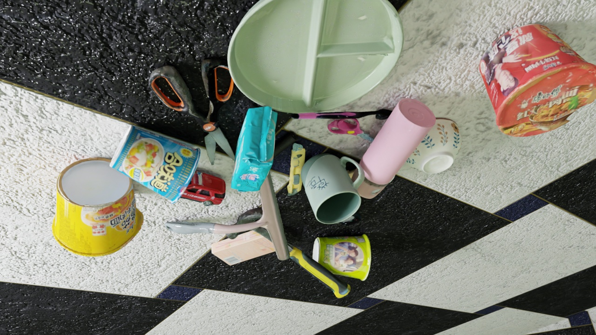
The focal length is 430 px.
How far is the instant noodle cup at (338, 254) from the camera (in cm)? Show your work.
Edges: (312, 257), (371, 257)
Actual span: about 14.3 cm
Apparent span = 371 - 312 = 59 px
Distance from the camera = focal length * actual span / apparent span = 430 * 14.3 / 59 = 104.2 cm
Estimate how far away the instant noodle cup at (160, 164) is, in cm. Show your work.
Edges: (121, 139), (190, 180)
Actual span: about 12.4 cm
Apparent span = sqrt((190 - 121)^2 + (180 - 139)^2) = 80 px
Distance from the camera = focal length * actual span / apparent span = 430 * 12.4 / 80 = 66.7 cm
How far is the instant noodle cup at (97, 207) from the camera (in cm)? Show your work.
Edges: (97, 157), (97, 256)
Actual span: about 16.2 cm
Apparent span = 256 - 157 = 99 px
Distance from the camera = focal length * actual span / apparent span = 430 * 16.2 / 99 = 70.4 cm
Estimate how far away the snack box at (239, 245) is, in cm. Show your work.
Edges: (216, 256), (268, 239)
Actual span: about 12.9 cm
Apparent span = sqrt((268 - 216)^2 + (256 - 239)^2) = 55 px
Distance from the camera = focal length * actual span / apparent span = 430 * 12.9 / 55 = 100.9 cm
